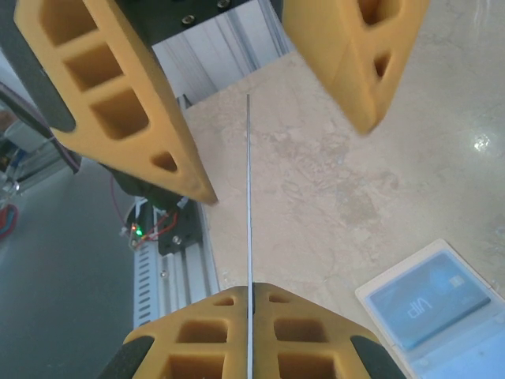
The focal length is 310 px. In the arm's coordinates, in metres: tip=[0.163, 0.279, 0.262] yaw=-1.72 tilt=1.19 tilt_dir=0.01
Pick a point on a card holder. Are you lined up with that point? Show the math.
Card holder: at (465, 351)
Spot straight below the gripper: below the picture
Offset right in the picture ≈ 0.094 m
Offset up in the picture ≈ 0.026 m
Picture right, in the arm's axes = (cos(yaw), sin(yaw)) = (cos(-1.72), sin(-1.72)) = (-0.149, -0.989)
Picture up, in the arm's axes = (-sin(yaw), cos(yaw)) = (0.989, -0.149)
Move = offset right × picture right + offset up × picture up = 0.094 × (-0.149, -0.989) + 0.026 × (0.989, -0.149) = (0.012, -0.097) m
Goal = tip + move = (0.163, 0.279) + (0.012, -0.097) = (0.175, 0.182) m
Length of the move = √(0.012² + (-0.097)²) = 0.098 m
Lined up (within 0.02 m)? 0.098 ≥ 0.02, so no
